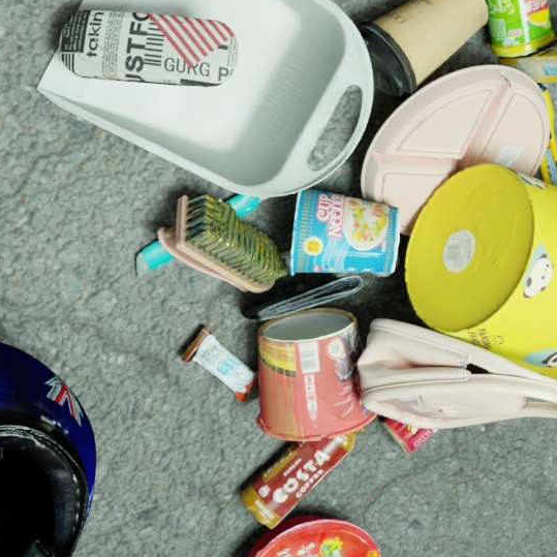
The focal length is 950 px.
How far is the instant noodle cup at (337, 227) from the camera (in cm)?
100.0
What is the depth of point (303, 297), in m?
1.02
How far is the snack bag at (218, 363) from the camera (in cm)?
105.4
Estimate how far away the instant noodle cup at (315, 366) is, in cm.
104.3
